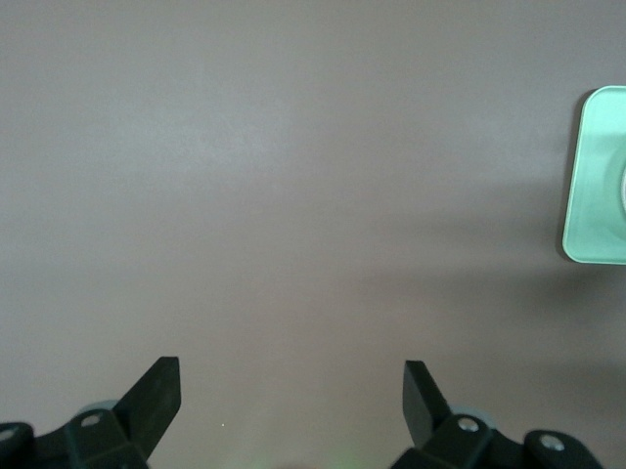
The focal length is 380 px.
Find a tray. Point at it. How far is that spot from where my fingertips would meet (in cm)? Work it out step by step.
Where the fingertips would meet: pixel (292, 381), depth: about 16.4 cm
Tray: pixel (593, 195), depth: about 58.5 cm
Ahead = object depth - fingertip depth = 58.5 - 16.4 = 42.1 cm
Right of the fingertips: about 44.2 cm
Down from the fingertips: about -12.9 cm
Total distance = sqrt(ahead^2 + right^2 + down^2) = sqrt(42.1^2 + 44.2^2 + (-12.9)^2) = 62.4 cm
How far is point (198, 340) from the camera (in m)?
0.641
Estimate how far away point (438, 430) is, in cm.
10.5
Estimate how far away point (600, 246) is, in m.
0.596
